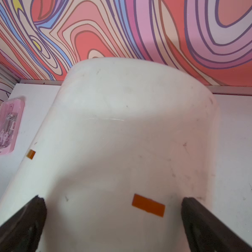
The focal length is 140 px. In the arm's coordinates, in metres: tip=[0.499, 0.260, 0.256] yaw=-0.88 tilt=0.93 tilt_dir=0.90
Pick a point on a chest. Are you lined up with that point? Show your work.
Chest: at (128, 130)
Going straight down, the gripper lands at: (116, 206)
Gap right in the picture: about 0.009 m
Gap up in the picture: about 0.051 m
Picture right, in the arm's axes = (cos(yaw), sin(yaw)) = (cos(-0.88), sin(-0.88)) = (0.637, -0.771)
Picture up, in the arm's axes = (-sin(yaw), cos(yaw)) = (0.771, 0.637)
Move = gap right * picture right + gap up * picture up = 0.009 * (0.637, -0.771) + 0.051 * (0.771, 0.637) = (0.045, 0.026) m
Goal = tip + move = (0.499, 0.260) + (0.045, 0.026) = (0.544, 0.286) m
Distance to move = sqrt(0.045^2 + 0.026^2) = 0.052 m
Lined up (within 0.02 m)? 0.052 >= 0.02, so no
